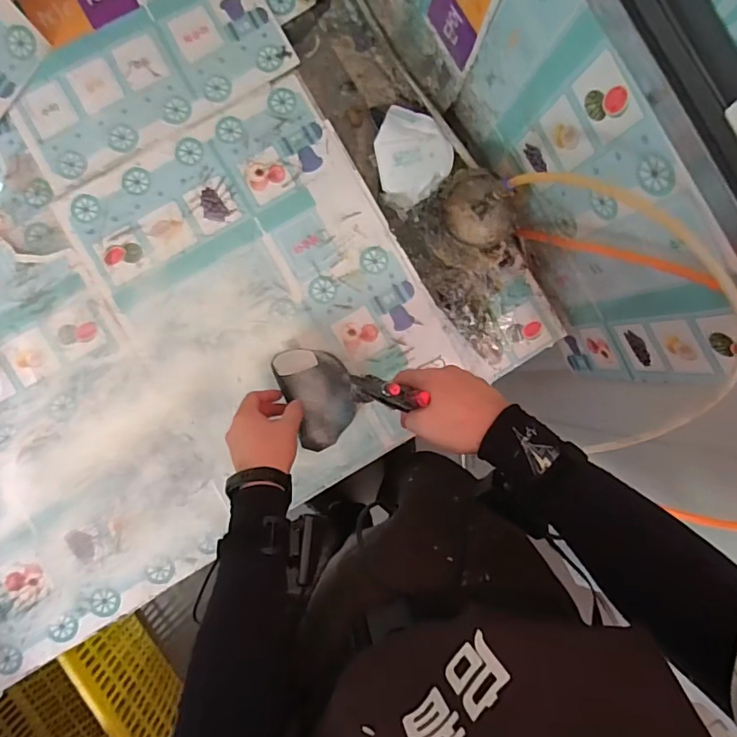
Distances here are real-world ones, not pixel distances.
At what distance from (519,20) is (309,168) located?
0.321m

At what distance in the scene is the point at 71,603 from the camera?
674mm

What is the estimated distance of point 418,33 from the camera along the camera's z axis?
2.160 feet

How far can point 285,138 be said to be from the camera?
2.292 feet

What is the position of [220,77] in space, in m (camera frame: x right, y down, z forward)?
(-0.209, -0.412, 0.695)

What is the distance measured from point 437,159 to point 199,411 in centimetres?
48.5

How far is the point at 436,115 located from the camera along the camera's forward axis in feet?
2.241

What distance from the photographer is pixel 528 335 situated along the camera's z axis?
72.3cm

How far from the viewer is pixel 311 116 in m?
0.702

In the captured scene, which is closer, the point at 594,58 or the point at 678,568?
the point at 678,568

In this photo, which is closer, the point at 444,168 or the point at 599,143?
the point at 599,143

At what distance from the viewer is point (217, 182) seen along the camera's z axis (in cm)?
69.2

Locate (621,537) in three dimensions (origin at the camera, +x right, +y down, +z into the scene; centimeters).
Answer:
(21.4, 14.3, 41.5)

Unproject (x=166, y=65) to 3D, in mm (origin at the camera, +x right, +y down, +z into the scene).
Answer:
(-285, -428, 694)

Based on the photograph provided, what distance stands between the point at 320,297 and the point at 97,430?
1.185 ft

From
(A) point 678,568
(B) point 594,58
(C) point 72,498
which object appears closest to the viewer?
(A) point 678,568

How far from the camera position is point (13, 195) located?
2.268 feet

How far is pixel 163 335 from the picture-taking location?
2.239ft

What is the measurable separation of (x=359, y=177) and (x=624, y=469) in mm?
604

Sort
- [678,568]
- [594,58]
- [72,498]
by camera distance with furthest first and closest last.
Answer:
[72,498], [594,58], [678,568]

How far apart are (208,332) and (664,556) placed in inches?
23.07

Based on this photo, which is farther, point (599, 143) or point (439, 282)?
point (439, 282)

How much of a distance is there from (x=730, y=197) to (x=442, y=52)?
419 millimetres
